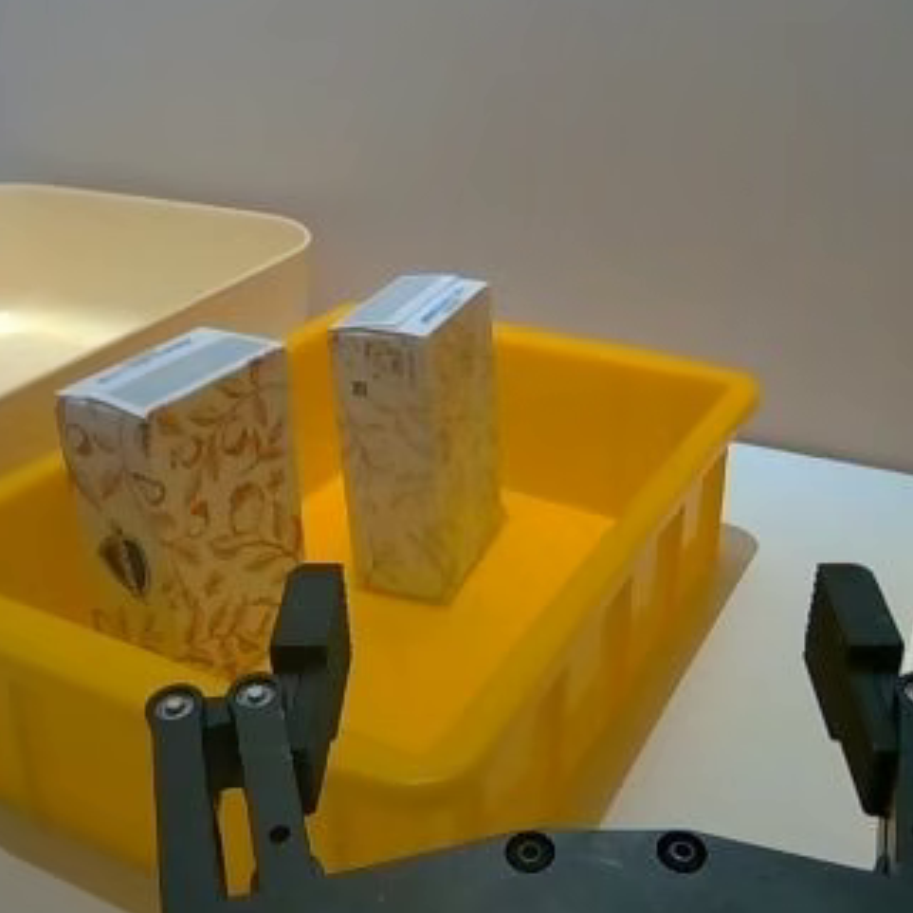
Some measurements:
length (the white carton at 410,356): 11.2cm
